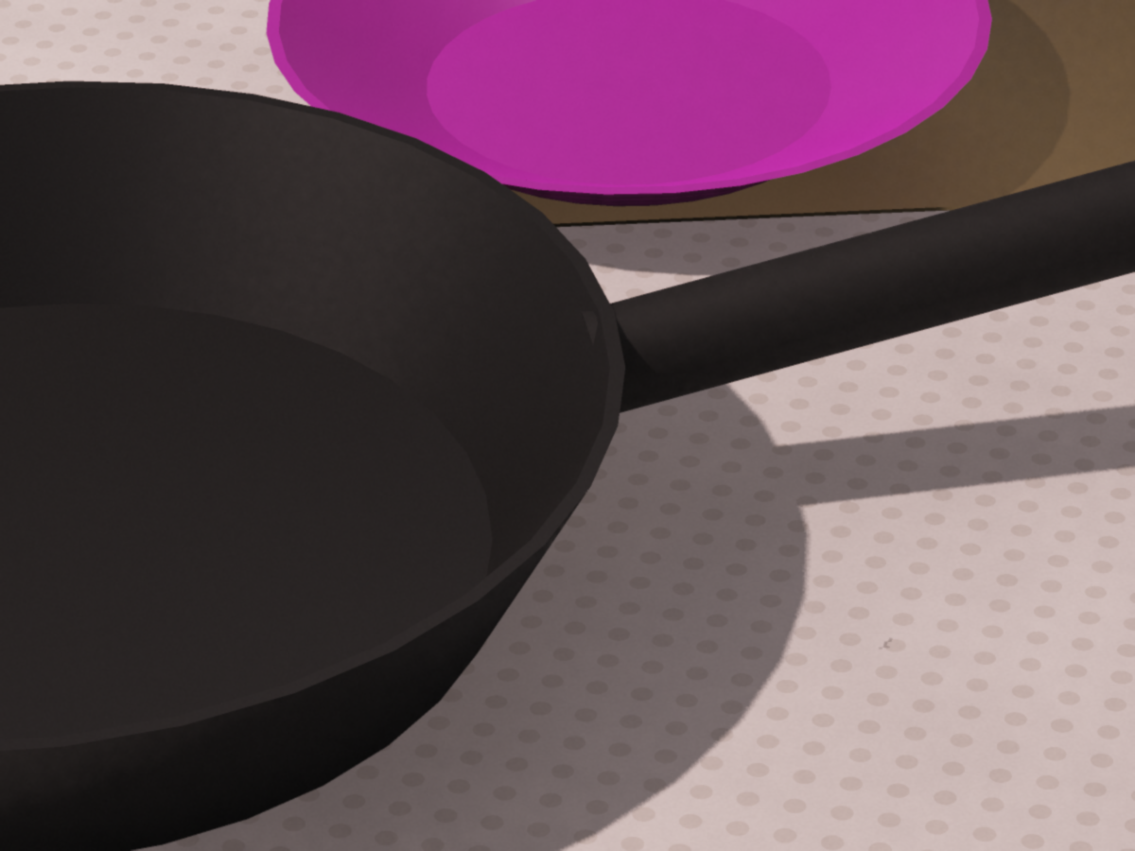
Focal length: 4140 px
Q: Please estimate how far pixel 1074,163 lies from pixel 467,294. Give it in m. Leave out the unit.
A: 0.171
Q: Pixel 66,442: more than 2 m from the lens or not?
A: no
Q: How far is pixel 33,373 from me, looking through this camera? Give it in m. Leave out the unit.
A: 0.889
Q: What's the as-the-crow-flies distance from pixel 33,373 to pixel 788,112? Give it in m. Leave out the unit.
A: 0.199
